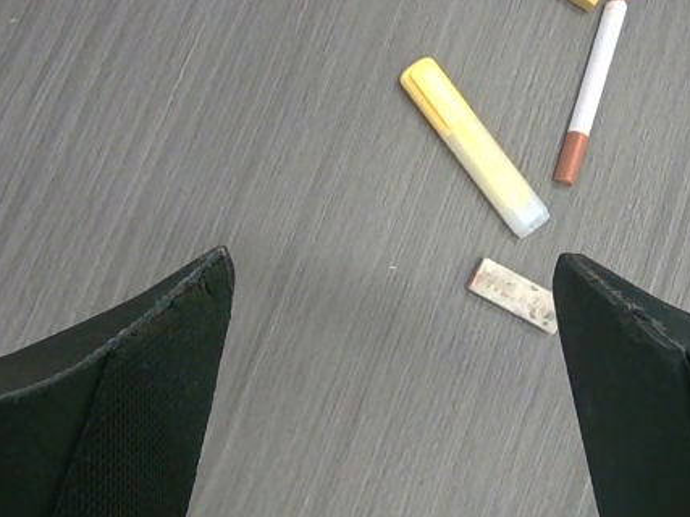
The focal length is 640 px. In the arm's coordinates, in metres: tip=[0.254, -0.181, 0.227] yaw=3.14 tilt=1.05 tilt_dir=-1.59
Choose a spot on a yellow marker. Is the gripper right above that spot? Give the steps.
Yellow marker: at (432, 91)
Going straight down, the gripper lands at: (395, 279)
Error right in the image ~ 0.021 m
Error up in the image ~ 0.106 m
Image right, in the arm's axes = (cos(yaw), sin(yaw)) = (cos(3.14), sin(3.14)) = (-1.000, 0.002)
Image up, in the arm's axes = (-sin(yaw), cos(yaw)) = (-0.002, -1.000)
Move = error right * image right + error up * image up = 0.021 * (-1.000, 0.002) + 0.106 * (-0.002, -1.000) = (-0.021, -0.106) m
Target = tip + move = (0.254, -0.181) + (-0.021, -0.106) = (0.233, -0.287) m
Length of the move = sqrt((-0.021)**2 + (-0.106)**2) = 0.108 m
Lined up (within 0.02 m)? 0.108 >= 0.02, so no
